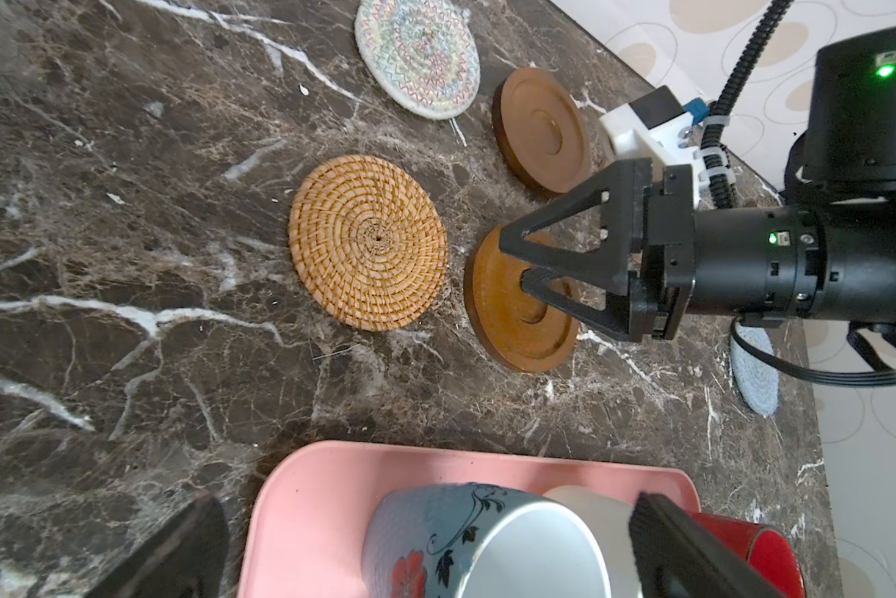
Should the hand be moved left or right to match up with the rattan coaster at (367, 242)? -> left
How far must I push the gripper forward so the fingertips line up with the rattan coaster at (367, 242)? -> 7.1in
